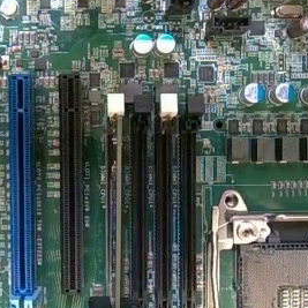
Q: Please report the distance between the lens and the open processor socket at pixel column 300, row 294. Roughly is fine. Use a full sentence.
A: The estimated depth of the open processor socket at pixel column 300, row 294 from the camera is 20 centimeters.
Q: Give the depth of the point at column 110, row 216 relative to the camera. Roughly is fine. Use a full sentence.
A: Seen from the camera, the point at column 110, row 216 lies at a depth of 19 centimeters.
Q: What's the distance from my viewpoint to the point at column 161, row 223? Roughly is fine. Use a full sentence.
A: The point at column 161, row 223 has a depth from the camera of 19 centimeters.
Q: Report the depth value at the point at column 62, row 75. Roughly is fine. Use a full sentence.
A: The depth of the point at column 62, row 75 is 18 centimeters.
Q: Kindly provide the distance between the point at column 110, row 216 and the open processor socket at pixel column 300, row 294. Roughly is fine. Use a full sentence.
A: From the point at column 110, row 216 to the open processor socket at pixel column 300, row 294 it is 9 centimeters.
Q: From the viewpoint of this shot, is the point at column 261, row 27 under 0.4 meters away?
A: Yes
